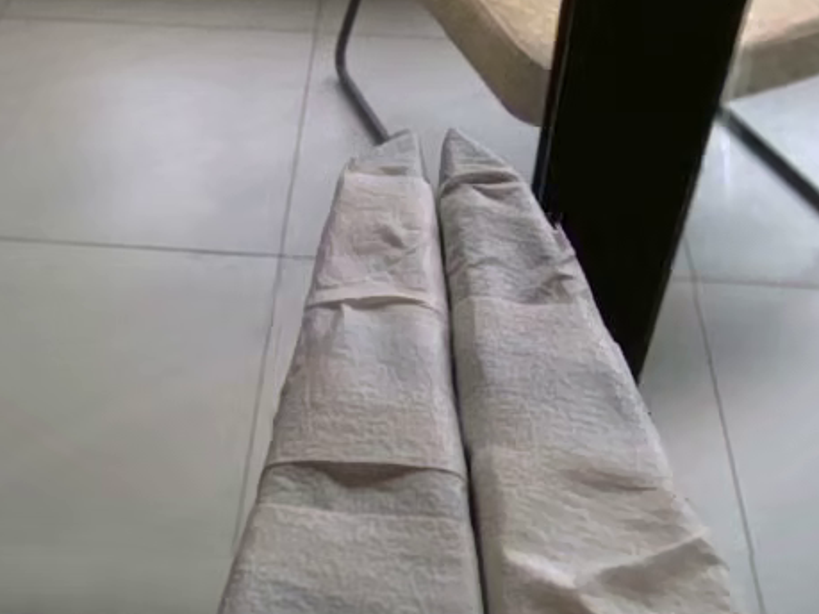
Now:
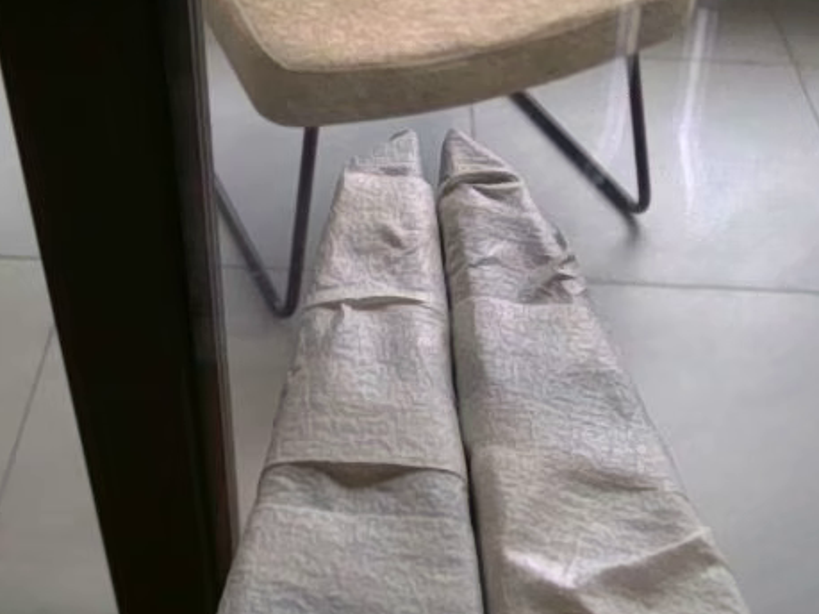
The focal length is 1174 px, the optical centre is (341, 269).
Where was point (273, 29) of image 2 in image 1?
[527, 27]
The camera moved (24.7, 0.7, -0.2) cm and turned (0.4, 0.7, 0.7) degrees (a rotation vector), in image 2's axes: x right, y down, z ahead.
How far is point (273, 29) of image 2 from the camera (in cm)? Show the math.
Same point in image 1: (527, 27)
Lens distortion: small
Without the rotation = (527, 27) rotated by (-0.4, -0.7, -0.7) degrees = (509, 34)
Shift in x = 509 - 273 = 236 px
Pixels from centre = 509 - 341 = 168 px
Depth = (focal length × move right - pixels from centre × move ahead) / shift = (1174 × 24.7 - 168 × (-0.2)) / 236 = (28997.8 - (-33.6)) / 236 = 29031.4 / 236 = 123.0 cm
